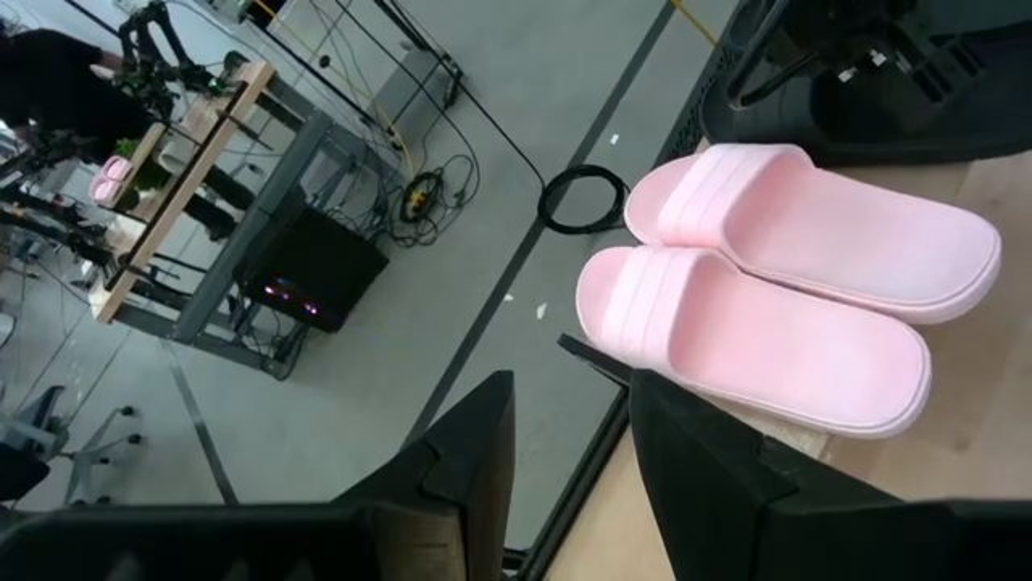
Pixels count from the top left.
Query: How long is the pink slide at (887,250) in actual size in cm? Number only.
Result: 24.2
